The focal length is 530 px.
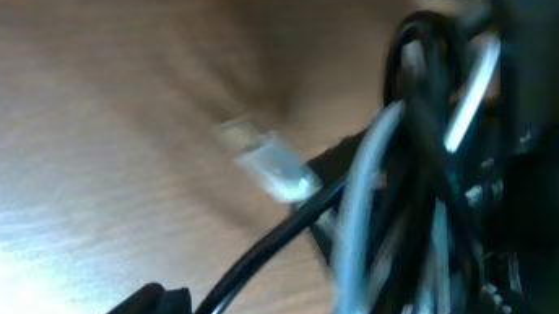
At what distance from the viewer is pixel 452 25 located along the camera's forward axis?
5.25 inches

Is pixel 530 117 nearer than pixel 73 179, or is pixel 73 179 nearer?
pixel 530 117

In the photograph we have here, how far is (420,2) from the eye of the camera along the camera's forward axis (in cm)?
28.5

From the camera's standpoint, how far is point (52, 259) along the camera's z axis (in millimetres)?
221

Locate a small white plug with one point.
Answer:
(268, 161)

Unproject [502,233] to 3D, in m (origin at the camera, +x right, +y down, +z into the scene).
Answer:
(0.055, 0.019, 0.125)

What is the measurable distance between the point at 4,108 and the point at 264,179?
112 millimetres

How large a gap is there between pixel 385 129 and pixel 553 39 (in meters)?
0.05

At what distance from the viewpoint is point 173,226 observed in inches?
9.52

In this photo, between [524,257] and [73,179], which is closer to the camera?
[524,257]

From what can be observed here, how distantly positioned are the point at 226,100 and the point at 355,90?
7.2 cm

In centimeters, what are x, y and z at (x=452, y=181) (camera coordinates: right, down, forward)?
(3.9, 0.5, 11.6)

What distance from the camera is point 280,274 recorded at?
273 millimetres

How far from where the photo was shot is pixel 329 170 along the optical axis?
191 mm

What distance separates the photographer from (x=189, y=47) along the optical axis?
230mm

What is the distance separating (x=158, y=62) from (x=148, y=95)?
14 millimetres

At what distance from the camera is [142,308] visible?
0.264 ft

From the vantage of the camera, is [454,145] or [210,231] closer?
[454,145]
